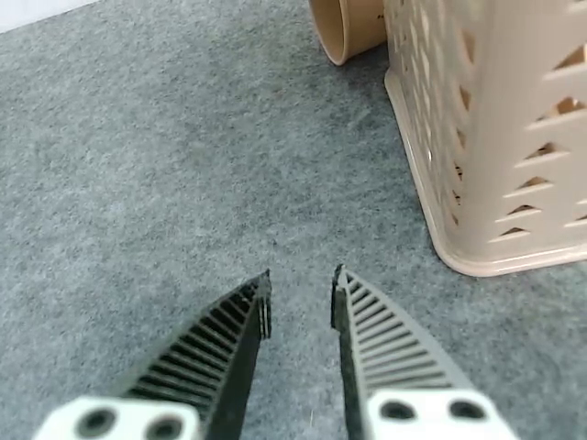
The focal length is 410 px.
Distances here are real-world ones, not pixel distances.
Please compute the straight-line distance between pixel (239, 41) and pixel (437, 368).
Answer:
About 28.8 centimetres, straight-line.
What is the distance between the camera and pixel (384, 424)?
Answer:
That's 7.0 centimetres.
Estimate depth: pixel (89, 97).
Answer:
Approximately 32.2 centimetres.
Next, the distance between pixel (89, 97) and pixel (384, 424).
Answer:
~33.0 centimetres
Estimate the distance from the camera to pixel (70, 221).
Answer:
Depth: 25.5 centimetres.
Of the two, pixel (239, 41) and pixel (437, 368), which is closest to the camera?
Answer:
Pixel (437, 368) is closest.
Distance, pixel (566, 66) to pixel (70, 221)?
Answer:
It's about 25.8 centimetres.
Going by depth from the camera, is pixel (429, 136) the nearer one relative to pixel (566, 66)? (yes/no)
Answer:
No.
